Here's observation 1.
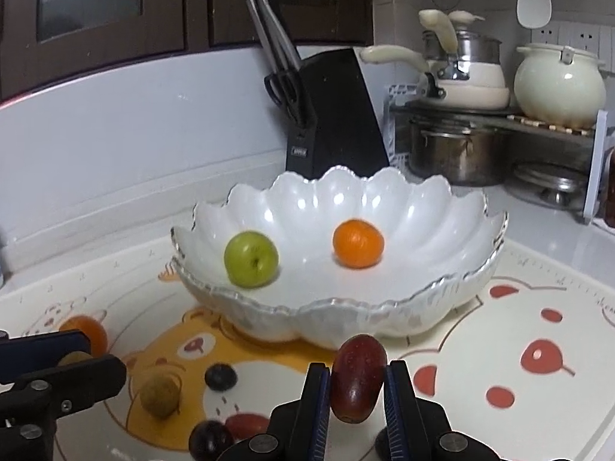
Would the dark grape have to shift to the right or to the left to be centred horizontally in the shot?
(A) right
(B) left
A

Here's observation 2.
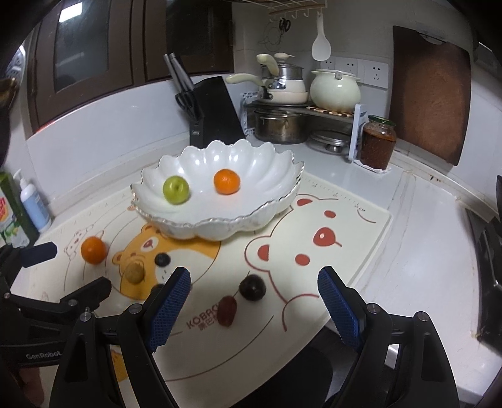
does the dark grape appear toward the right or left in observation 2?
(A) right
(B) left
B

